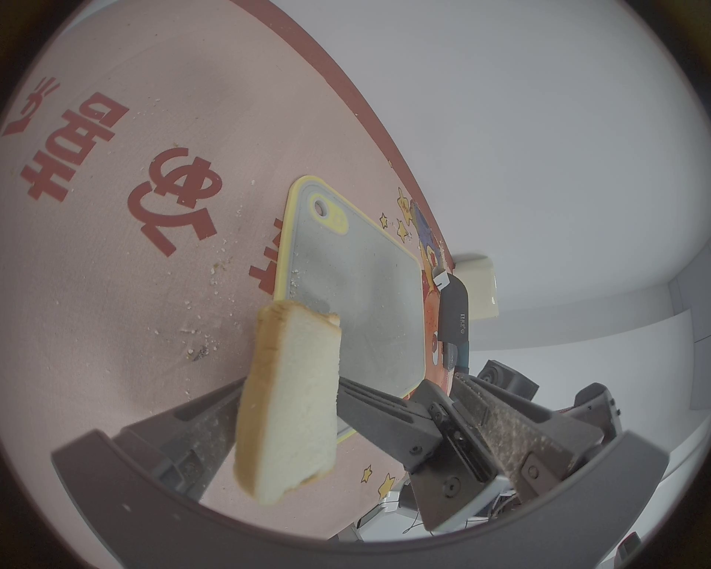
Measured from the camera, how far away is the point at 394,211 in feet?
0.900

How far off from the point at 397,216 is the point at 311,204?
0.595 feet

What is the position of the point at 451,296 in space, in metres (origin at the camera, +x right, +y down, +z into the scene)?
(0.220, 0.027, 0.405)

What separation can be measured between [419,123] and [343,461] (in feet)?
1.688

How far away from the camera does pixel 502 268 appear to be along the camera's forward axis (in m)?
0.753

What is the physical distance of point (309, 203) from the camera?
0.428 feet

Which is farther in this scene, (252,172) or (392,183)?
(392,183)

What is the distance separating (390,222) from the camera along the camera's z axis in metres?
0.251

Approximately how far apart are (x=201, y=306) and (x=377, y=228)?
0.185 m

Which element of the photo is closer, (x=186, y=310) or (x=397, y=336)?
(x=186, y=310)

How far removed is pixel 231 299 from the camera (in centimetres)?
8.3

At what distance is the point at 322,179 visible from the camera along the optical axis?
149 millimetres

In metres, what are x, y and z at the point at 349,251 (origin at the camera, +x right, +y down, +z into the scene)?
(-0.004, -0.028, 0.162)

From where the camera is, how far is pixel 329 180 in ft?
0.511

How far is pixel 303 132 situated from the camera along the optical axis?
0.135 metres

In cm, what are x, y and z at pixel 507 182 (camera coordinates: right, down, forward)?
(39.4, -26.2, 37.1)

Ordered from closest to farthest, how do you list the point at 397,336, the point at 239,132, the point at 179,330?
the point at 179,330 → the point at 239,132 → the point at 397,336

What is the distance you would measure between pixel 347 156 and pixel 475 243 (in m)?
0.640

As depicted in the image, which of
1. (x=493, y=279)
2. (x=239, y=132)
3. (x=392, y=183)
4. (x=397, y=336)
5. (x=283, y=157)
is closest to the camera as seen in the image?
(x=239, y=132)

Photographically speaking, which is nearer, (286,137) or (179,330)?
(179,330)

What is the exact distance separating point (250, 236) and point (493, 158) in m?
0.511

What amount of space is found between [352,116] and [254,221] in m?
0.243

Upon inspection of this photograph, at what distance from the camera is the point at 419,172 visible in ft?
1.357
